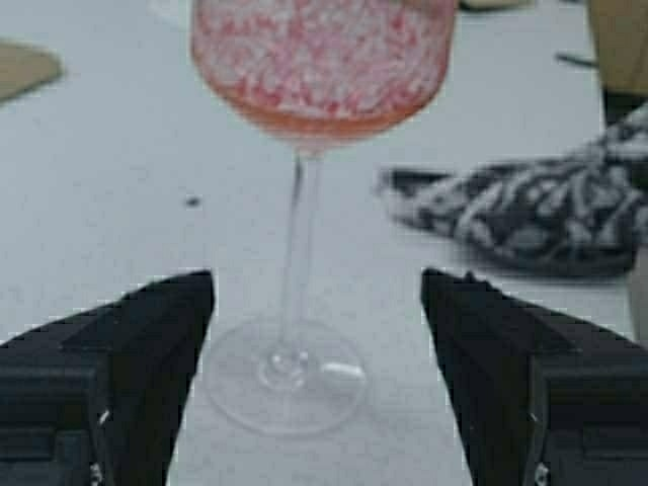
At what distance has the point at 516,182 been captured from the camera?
352 millimetres

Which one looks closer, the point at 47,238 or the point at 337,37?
the point at 337,37

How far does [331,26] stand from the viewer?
0.555 feet

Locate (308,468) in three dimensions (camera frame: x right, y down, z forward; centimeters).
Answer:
(-0.6, 7.1, 23.3)

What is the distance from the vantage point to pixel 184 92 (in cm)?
50.8

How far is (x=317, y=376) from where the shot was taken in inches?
10.61

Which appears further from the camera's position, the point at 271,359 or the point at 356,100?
the point at 271,359

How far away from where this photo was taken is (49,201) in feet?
1.191

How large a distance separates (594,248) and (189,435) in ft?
0.706

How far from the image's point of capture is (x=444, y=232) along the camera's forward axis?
367mm

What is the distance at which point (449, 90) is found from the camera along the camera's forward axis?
1.818 feet

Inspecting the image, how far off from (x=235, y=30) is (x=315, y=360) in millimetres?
144

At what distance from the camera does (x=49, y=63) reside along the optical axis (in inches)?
20.92

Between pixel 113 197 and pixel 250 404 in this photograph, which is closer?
pixel 250 404

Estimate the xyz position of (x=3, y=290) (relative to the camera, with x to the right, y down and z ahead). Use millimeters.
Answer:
(-143, 11, 299)

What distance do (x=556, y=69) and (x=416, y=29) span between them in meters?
0.499

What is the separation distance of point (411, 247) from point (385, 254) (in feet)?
0.054

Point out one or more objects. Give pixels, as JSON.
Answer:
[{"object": "glass", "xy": [322, 66]}]
